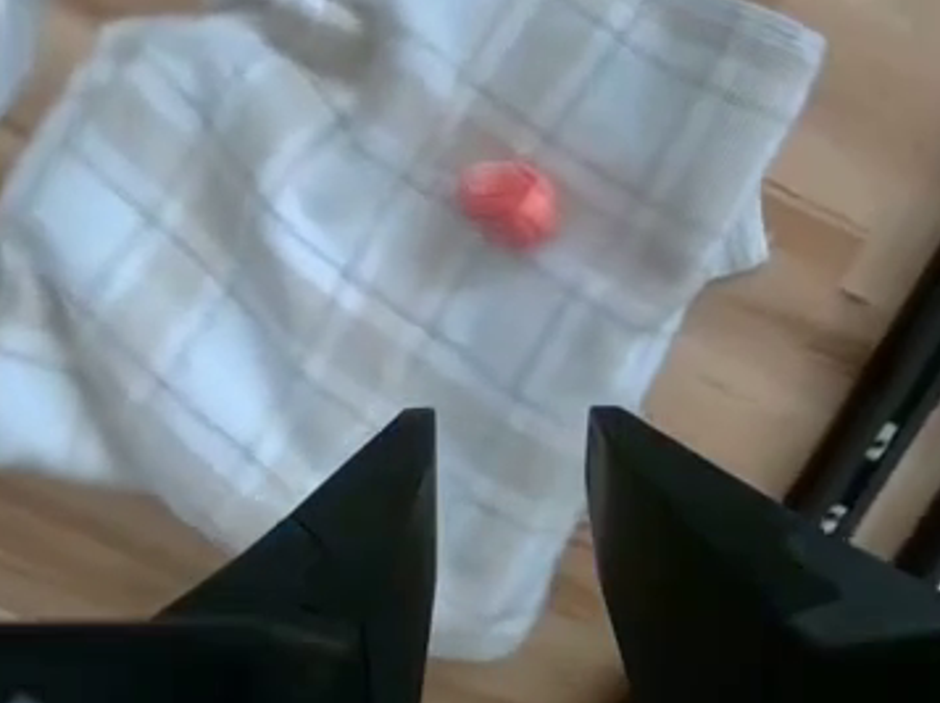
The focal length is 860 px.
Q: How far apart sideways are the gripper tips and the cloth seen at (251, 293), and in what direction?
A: Close to 74 mm left.
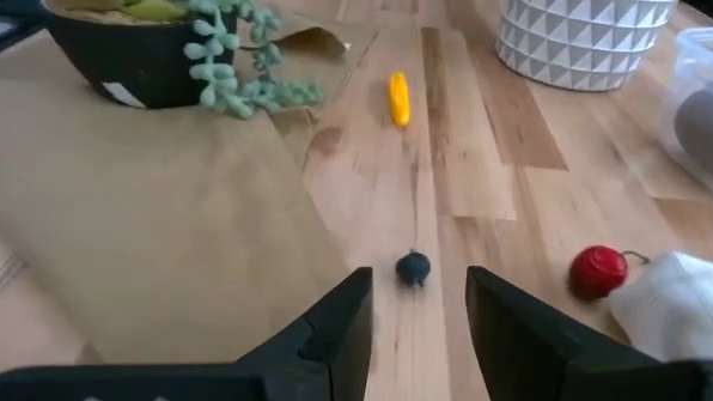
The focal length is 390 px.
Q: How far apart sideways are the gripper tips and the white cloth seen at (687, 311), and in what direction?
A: Close to 91 mm right.
